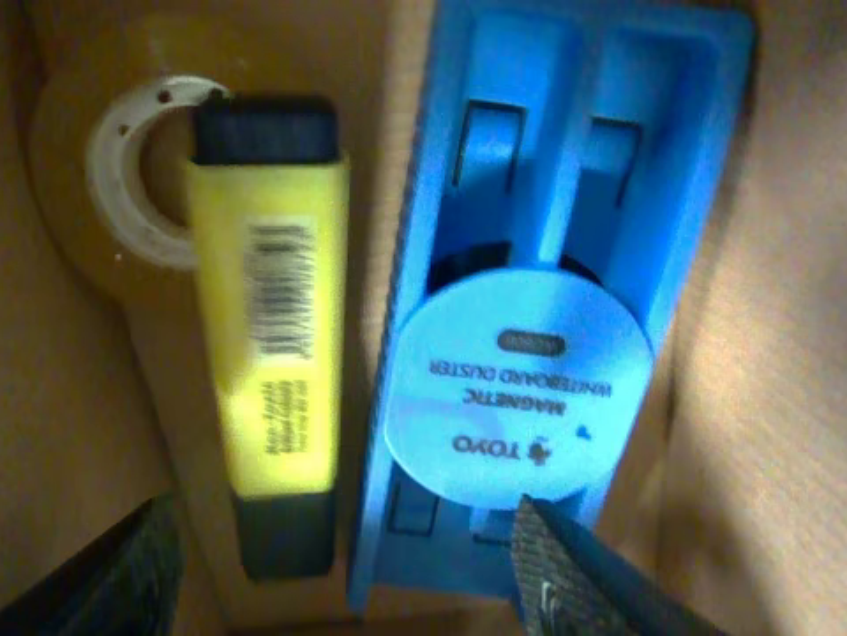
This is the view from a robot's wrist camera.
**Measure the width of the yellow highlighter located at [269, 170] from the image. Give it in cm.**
Around 2.4 cm across.

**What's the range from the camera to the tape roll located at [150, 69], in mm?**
Looks like 102 mm.

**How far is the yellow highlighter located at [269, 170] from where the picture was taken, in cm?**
8.4 cm, roughly.

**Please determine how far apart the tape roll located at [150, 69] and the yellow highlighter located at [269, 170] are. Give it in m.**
That's roughly 0.038 m.

